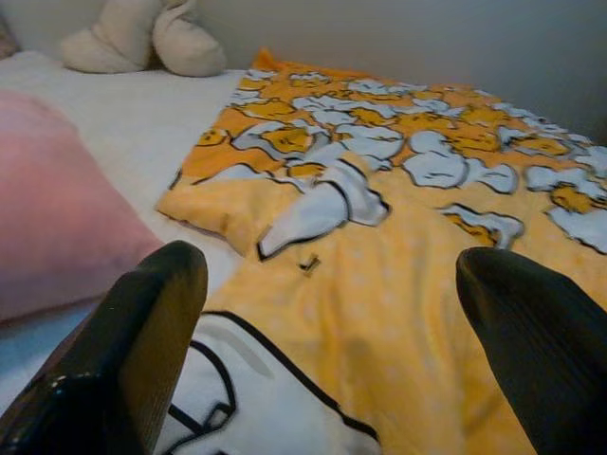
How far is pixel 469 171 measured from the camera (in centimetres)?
61.4

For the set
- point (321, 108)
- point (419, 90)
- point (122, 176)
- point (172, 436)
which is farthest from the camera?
point (419, 90)

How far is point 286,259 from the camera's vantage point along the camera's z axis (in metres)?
0.347

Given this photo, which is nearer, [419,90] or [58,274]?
[58,274]

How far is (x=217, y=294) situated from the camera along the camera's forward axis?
13.11 inches

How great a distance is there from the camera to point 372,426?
259 millimetres

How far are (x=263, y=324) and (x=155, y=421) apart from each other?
0.229 metres

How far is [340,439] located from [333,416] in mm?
15

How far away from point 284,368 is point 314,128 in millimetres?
580

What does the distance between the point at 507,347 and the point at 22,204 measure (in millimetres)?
316

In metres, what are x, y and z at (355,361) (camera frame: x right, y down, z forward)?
(0.038, 0.095, 0.272)

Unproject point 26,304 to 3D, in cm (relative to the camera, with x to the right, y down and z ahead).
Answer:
(-20.3, 5.9, 28.9)

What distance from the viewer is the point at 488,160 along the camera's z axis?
66.5 cm

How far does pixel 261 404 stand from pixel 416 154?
1.735 feet

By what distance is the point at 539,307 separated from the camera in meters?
0.071

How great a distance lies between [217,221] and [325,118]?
1.650 ft

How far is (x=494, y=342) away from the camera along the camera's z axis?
8.8 centimetres

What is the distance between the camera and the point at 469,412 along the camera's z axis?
0.257 m

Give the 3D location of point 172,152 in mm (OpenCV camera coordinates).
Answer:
(-214, -122, 646)

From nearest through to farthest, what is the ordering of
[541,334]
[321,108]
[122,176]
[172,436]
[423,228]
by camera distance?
[541,334] < [172,436] < [423,228] < [122,176] < [321,108]

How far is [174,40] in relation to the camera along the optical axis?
112.8 centimetres

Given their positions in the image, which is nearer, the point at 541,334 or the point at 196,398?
the point at 541,334

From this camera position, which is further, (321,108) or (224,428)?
(321,108)
